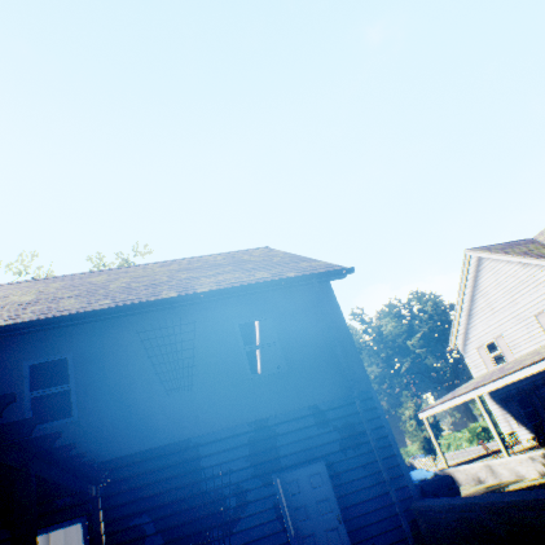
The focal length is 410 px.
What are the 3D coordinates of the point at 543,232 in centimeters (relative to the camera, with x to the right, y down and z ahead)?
(1709, -244, 2694)

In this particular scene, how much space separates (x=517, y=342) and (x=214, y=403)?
21071 millimetres

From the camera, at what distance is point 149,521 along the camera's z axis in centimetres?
822

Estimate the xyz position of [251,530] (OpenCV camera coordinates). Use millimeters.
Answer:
(-447, 5445, 8541)

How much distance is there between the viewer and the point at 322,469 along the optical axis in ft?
29.3

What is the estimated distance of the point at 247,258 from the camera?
16014 millimetres

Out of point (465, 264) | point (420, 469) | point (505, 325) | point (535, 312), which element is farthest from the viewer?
point (465, 264)

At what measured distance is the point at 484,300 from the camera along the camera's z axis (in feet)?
84.8

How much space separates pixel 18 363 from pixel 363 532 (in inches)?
338

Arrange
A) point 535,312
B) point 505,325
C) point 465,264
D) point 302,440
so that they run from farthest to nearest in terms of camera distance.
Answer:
1. point 465,264
2. point 505,325
3. point 535,312
4. point 302,440

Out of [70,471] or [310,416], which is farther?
[310,416]

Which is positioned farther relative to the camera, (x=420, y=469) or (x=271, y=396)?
(x=420, y=469)

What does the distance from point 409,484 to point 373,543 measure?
5.17 feet

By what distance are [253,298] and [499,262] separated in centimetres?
1896

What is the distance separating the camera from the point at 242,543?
27.5 feet

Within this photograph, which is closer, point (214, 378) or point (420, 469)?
point (214, 378)

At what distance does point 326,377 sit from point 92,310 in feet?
20.1

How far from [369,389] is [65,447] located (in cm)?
772

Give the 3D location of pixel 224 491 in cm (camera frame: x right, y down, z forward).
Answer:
(-105, 477, 880)

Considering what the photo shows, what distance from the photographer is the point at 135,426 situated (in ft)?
29.8

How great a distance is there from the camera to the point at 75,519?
26.1 ft

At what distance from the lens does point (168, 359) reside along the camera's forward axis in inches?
393

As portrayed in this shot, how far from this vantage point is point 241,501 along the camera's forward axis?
28.8 ft
